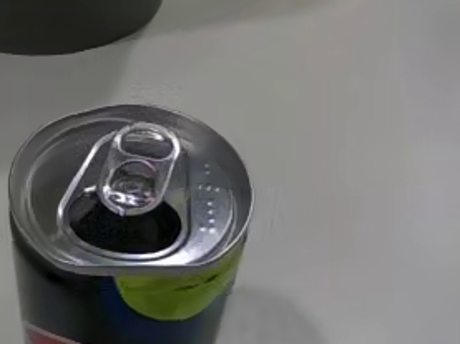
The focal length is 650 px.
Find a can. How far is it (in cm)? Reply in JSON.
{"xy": [125, 256], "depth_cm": 12.8}
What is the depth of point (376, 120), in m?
0.331
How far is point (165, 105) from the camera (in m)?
0.327
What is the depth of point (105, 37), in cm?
35.7
